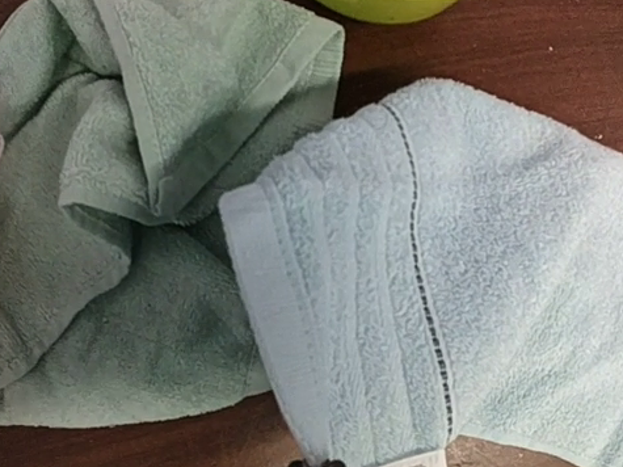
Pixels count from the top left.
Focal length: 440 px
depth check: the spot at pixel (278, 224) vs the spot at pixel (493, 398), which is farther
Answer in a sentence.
The spot at pixel (493, 398) is further away.
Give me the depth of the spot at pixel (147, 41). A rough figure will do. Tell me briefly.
Around 14 cm.
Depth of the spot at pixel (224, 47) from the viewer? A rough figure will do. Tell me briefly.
Roughly 18 cm from the viewpoint.
